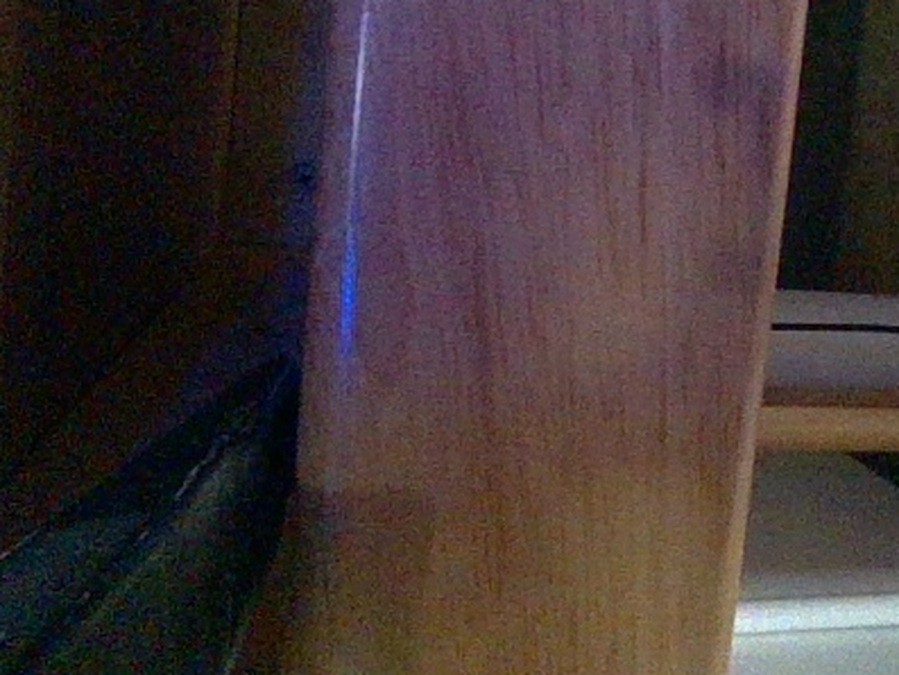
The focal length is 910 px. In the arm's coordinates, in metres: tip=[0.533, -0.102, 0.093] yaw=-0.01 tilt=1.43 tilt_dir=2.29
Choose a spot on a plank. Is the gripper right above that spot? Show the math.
Plank: pixel (558, 216)
Where the gripper would land: (660, 395)
Gap right in the image ≈ 0.022 m, ignoring height (the point only appears left of the landing spot because of the viewpoint)
Gap up in the image ≈ 0.013 m
Image right, in the arm's axes = (cos(yaw), sin(yaw)) = (cos(-0.01), sin(-0.01)) = (1.000, -0.010)
Image up, in the arm's axes = (-sin(yaw), cos(yaw)) = (0.010, 1.000)
Move = gap right · image right + gap up · image up = 0.022 · (1.000, -0.010) + 0.013 · (0.010, 1.000) = (0.022, 0.013) m
Goal = tip + move = (0.533, -0.102) + (0.022, 0.013) = (0.555, -0.089) m
Distance to move = √(0.022² + 0.013²) = 0.026 m
Lined up (within 0.02 m)? 0.026 ≥ 0.02, so no
